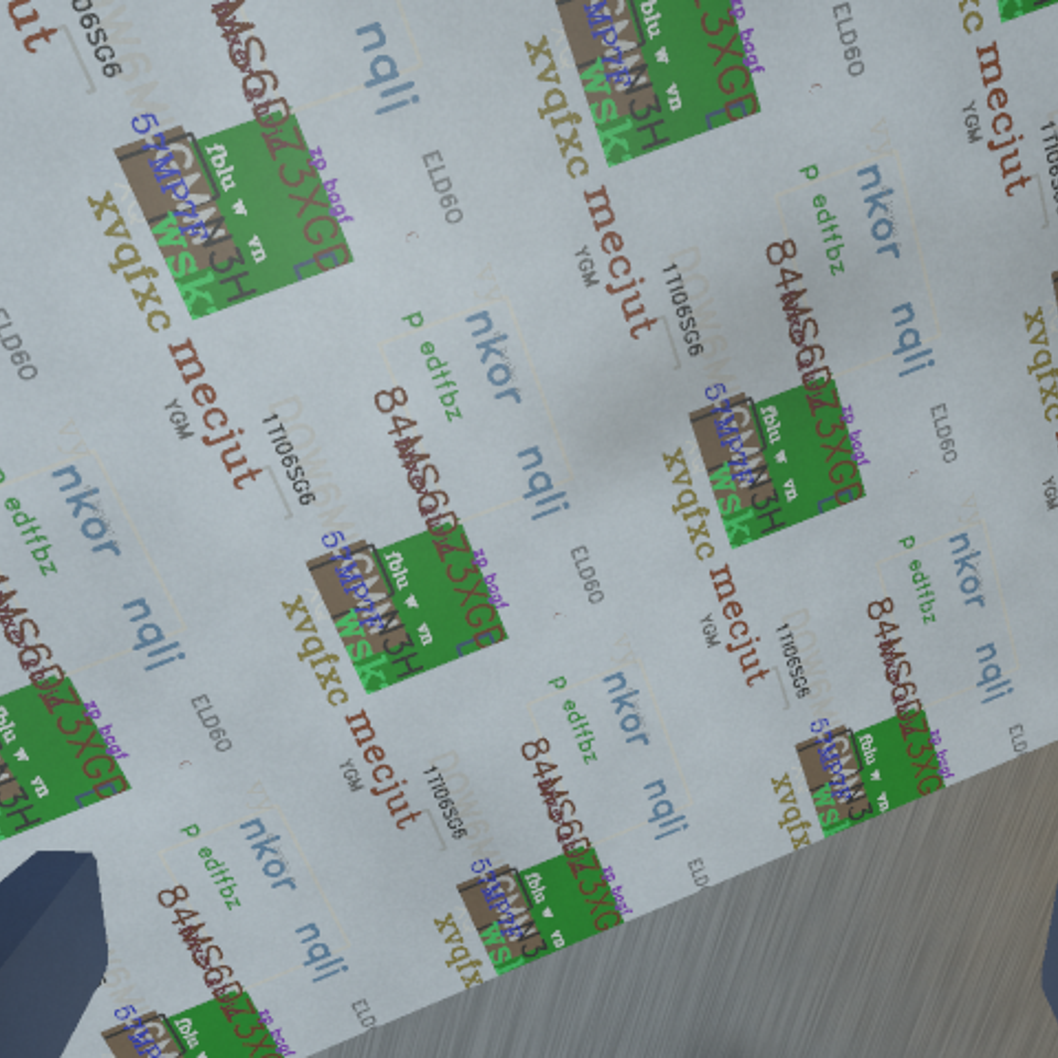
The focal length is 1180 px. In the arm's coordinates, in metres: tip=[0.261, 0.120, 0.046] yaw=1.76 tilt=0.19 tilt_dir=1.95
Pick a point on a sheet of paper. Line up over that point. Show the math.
Sheet of paper: at (558, 450)
Going straight down, the gripper lands at: (501, 643)
Error right in the image ≈ 0.010 m
Error up in the image ≈ 0.035 m
Image right, in the arm's axes = (cos(yaw), sin(yaw)) = (cos(1.76), sin(1.76)) = (-0.188, 0.982)
Image up, in the arm's axes = (-sin(yaw), cos(yaw)) = (-0.982, -0.188)
Move = error right * image right + error up * image up = 0.010 * (-0.188, 0.982) + 0.035 * (-0.982, -0.188) = (-0.036, 0.003) m
Target = tip + move = (0.261, 0.120) + (-0.036, 0.003) = (0.225, 0.123) m
Distance to move = sqrt((-0.036)^2 + 0.003^2) = 0.036 m
Lined up already (within 0.02 m)? 0.036 >= 0.02, so no
